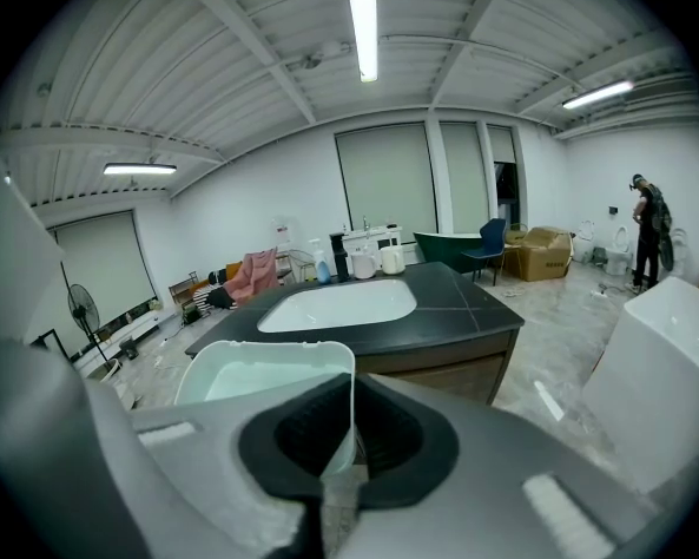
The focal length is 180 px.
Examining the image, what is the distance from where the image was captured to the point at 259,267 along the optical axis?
2.54 meters

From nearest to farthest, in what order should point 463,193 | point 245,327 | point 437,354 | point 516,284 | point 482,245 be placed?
point 437,354 → point 245,327 → point 516,284 → point 482,245 → point 463,193

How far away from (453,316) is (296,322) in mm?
419

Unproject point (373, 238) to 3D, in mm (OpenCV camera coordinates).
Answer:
(350, -610, 2611)

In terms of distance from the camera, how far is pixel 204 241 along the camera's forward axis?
3374mm

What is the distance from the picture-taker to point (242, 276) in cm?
237.7

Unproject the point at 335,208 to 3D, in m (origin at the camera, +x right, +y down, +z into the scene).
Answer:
(-0.251, -1.255, 3.013)

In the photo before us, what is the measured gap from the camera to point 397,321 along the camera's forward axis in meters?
0.36

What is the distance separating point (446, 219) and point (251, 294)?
3245mm

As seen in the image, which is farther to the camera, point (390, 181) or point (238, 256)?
point (238, 256)

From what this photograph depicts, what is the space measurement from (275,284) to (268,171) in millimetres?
2191

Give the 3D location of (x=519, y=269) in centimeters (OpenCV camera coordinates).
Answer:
(232.8, -16.0, 187.5)

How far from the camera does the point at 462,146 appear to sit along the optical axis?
245.9 centimetres

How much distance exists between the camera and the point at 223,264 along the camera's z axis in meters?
3.49

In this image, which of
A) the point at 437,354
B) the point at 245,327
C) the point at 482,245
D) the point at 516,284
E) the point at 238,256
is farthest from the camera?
the point at 238,256

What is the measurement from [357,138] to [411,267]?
317.4 centimetres

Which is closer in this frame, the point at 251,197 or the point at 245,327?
the point at 245,327

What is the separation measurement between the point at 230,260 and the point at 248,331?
3829 mm

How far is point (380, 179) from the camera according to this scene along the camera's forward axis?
2889 millimetres

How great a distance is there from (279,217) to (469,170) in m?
3.60

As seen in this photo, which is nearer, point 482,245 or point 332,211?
point 482,245

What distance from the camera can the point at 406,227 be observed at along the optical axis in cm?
308.7

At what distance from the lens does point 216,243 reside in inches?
132.52
